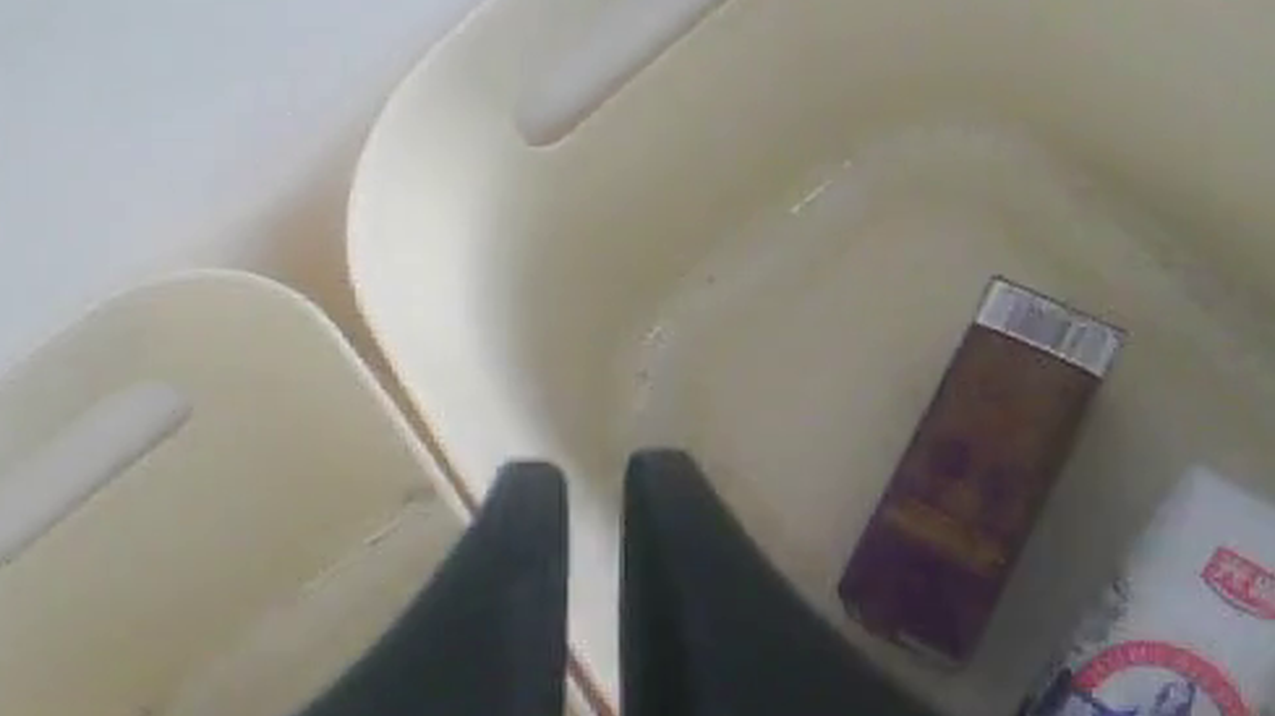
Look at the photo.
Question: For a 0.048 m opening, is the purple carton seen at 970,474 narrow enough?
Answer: yes

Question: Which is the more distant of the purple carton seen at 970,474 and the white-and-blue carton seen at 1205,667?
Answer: the purple carton

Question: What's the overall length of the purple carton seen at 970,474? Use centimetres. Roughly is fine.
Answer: around 9 cm

